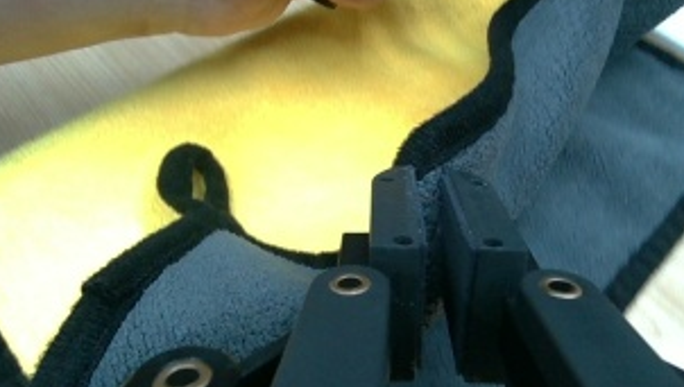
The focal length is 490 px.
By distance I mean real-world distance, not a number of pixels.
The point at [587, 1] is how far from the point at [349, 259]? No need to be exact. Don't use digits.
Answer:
Thirteen centimetres
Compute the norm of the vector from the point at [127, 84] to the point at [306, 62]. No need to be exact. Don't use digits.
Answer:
Eight centimetres
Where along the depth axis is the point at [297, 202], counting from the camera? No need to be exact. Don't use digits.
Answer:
Seventeen centimetres
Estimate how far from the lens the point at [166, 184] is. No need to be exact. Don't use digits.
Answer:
Sixteen centimetres
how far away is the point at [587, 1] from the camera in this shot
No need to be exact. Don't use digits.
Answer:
Sixteen centimetres
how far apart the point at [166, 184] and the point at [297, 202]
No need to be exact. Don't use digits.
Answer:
Four centimetres
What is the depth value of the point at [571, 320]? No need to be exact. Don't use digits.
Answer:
Six centimetres
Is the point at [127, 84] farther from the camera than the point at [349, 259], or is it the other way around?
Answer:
The point at [127, 84]
